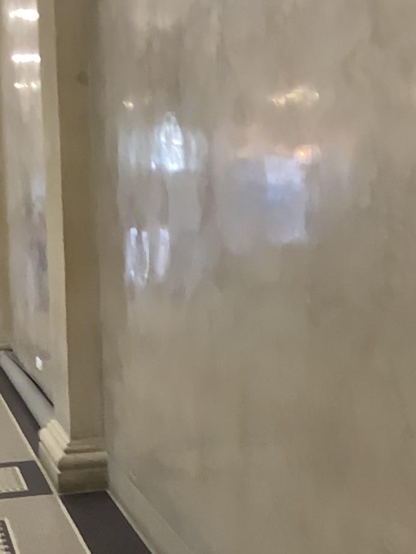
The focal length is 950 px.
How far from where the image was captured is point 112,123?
458 cm

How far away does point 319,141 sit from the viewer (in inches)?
94.9

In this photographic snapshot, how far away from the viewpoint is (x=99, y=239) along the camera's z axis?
4927 millimetres

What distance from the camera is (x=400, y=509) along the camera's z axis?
2074 mm

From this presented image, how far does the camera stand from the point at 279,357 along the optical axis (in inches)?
106

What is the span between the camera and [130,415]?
174 inches

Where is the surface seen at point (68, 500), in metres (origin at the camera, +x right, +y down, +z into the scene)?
(-0.72, 1.15, 4.82)

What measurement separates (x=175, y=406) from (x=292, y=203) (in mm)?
1351

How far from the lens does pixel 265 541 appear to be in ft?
9.32

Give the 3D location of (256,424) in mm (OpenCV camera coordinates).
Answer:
(148, 446, 2883)

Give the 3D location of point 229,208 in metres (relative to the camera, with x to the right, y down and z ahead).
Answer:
(0.07, -0.21, 3.04)

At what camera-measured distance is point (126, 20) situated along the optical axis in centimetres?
418

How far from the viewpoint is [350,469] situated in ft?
7.54
